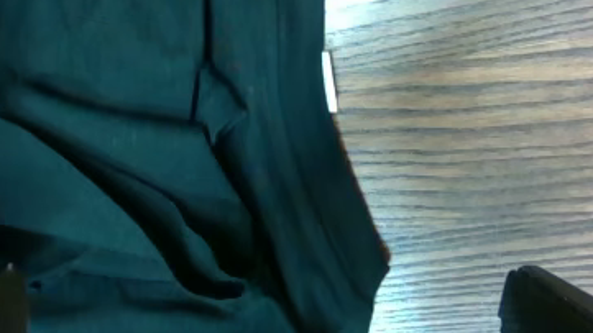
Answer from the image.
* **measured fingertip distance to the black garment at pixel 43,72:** 19 cm.
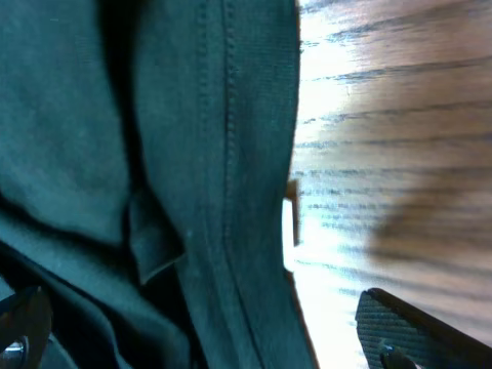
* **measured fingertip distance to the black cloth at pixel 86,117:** 7 cm.
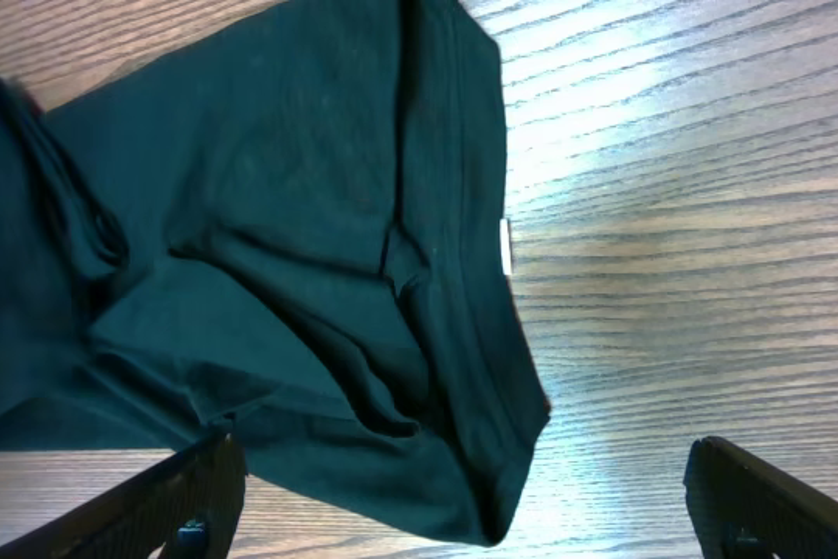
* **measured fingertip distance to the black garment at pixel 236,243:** 21 cm.
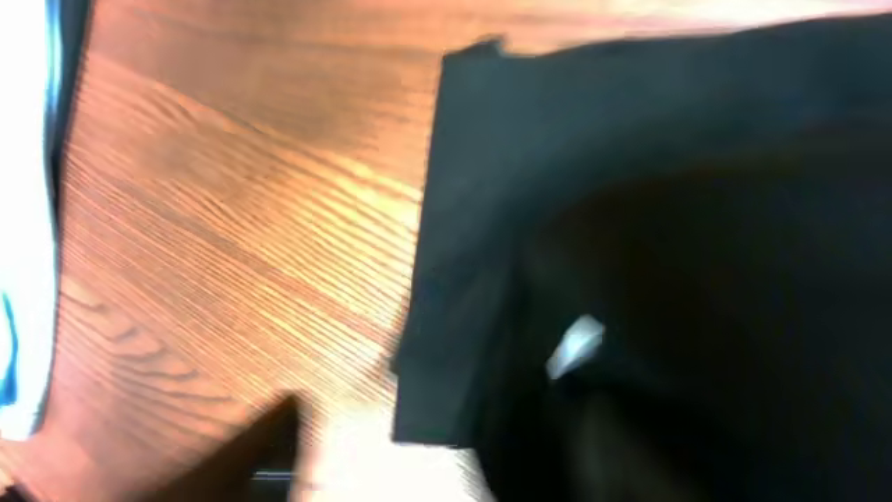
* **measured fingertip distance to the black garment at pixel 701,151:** 15 cm.
